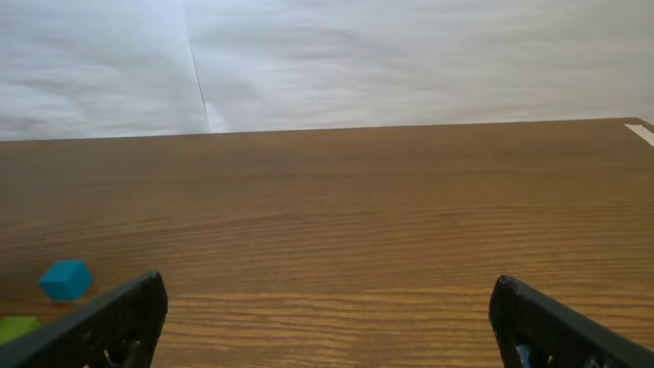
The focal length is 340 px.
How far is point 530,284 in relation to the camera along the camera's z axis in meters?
0.31

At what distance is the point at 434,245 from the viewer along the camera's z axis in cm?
35.5

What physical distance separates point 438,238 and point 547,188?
0.19 metres

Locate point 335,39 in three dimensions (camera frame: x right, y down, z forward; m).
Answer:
(0.016, -0.244, 0.548)

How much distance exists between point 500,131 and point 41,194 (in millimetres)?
739

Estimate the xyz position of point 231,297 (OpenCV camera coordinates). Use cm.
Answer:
(-8.8, 10.3, 31.1)

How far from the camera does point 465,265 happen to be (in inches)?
13.00

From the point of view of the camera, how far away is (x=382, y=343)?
0.866 ft

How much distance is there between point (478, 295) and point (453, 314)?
3.3 centimetres

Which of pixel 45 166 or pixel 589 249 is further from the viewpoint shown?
pixel 45 166

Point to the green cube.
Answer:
(15, 329)

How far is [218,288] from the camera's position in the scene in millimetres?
322

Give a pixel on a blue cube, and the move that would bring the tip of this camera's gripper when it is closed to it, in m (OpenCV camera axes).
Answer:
[64, 280], offset (-0.241, 0.055, 0.206)

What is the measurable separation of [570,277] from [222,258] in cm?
34.3

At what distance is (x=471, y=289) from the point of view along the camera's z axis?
30.4cm

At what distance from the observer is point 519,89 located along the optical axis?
0.59m

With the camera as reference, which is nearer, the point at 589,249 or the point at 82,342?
the point at 82,342

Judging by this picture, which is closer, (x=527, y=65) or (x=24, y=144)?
(x=527, y=65)

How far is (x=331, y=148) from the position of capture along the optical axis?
0.56 metres
